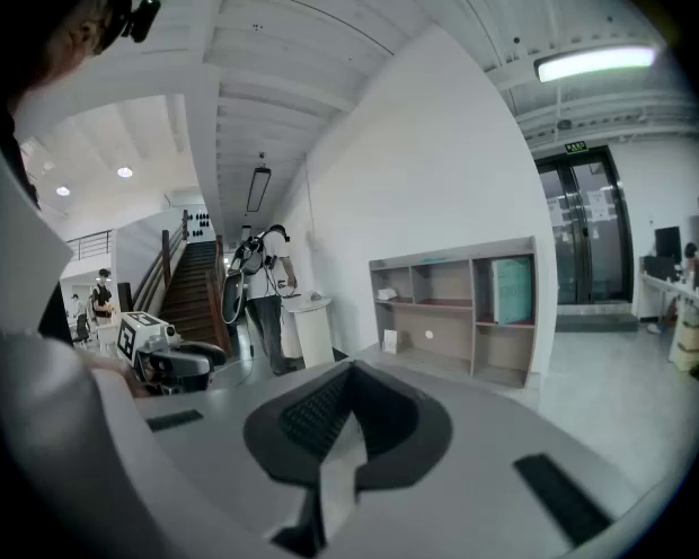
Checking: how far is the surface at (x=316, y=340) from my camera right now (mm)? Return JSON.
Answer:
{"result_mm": 1446}
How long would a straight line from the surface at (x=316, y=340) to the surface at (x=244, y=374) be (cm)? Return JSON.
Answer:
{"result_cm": 113.2}
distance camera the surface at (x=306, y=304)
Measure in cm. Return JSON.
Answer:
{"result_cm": 148.1}
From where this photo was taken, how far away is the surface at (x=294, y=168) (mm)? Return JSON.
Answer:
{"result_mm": 2172}
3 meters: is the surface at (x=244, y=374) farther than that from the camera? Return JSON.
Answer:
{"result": false}
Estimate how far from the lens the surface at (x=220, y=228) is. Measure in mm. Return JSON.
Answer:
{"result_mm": 3392}
